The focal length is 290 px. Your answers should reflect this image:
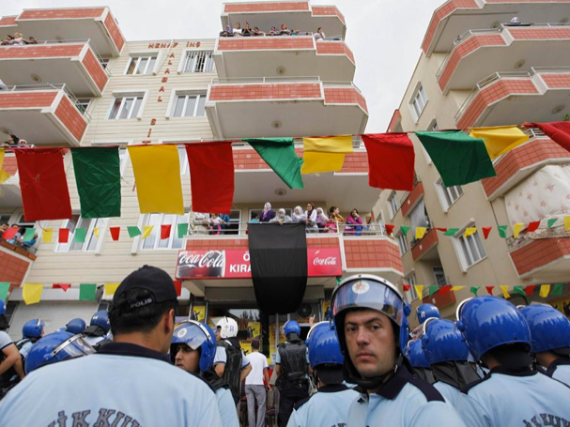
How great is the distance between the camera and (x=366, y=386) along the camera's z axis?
178 centimetres

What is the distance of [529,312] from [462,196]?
11.8 metres

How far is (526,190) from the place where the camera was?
10.3 meters

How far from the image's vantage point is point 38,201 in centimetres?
681

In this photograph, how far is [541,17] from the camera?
51.1ft

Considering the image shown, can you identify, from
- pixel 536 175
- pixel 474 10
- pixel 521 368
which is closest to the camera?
pixel 521 368

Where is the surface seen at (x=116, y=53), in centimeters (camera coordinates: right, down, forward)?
(-965, -921, 1687)

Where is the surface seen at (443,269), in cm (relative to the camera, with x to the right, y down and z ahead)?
(802, 285, 1491)

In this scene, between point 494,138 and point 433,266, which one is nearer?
point 494,138

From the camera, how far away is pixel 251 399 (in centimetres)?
652

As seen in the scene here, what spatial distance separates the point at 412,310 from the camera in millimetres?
16530

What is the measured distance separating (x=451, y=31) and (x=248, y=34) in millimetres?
10864

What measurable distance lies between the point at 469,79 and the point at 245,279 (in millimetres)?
14301

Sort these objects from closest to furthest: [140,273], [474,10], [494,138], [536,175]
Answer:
[140,273], [494,138], [536,175], [474,10]

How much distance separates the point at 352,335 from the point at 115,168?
6.64 m

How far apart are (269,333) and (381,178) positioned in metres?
6.90

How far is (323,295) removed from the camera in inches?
417

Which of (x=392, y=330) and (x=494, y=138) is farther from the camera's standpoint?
(x=494, y=138)

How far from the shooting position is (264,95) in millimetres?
12483

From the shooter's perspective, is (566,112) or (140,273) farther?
(566,112)

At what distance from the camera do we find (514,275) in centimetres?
1052

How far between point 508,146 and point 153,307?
24.4ft

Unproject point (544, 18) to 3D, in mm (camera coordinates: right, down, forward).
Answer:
(13715, -10340, 15613)
